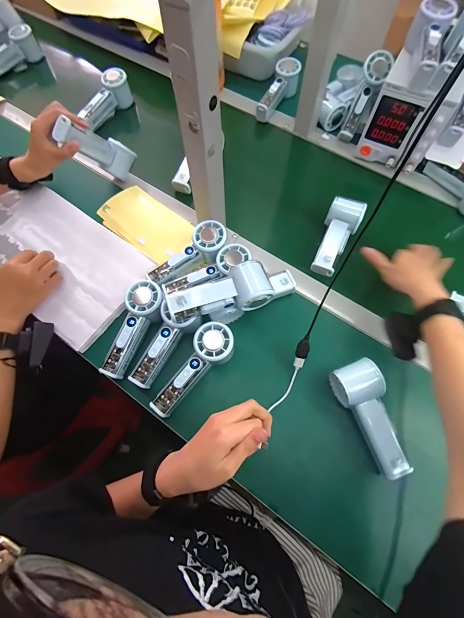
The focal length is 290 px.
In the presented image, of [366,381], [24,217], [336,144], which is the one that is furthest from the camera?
[336,144]

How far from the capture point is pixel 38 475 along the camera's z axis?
2.618ft

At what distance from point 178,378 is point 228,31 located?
763 mm

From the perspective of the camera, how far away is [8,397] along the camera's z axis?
0.42m

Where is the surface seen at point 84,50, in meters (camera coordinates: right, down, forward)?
(-0.437, -0.769, 0.876)

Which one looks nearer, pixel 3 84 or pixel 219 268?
pixel 219 268

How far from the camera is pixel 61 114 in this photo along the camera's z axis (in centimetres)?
48.5

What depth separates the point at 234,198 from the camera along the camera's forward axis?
3.215 feet

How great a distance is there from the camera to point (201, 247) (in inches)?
19.43

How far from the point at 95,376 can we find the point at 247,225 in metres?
0.67

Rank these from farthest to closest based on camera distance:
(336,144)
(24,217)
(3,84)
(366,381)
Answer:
1. (3,84)
2. (336,144)
3. (24,217)
4. (366,381)

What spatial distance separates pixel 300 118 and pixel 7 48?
80.1 centimetres

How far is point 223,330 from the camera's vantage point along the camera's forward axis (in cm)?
42.8

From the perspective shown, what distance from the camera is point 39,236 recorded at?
0.58 meters

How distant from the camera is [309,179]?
32.11 inches

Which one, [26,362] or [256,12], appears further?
[256,12]

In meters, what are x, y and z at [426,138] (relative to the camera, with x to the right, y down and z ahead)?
(0.354, -0.312, 0.538)

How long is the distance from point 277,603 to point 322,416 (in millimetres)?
264

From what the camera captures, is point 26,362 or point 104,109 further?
point 104,109

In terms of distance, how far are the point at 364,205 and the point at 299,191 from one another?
0.37m

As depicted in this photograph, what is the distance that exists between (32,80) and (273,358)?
42.16 inches

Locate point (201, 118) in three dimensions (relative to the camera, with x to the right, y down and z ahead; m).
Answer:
(-0.035, -0.223, 0.344)

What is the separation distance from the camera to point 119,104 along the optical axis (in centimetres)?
71.6
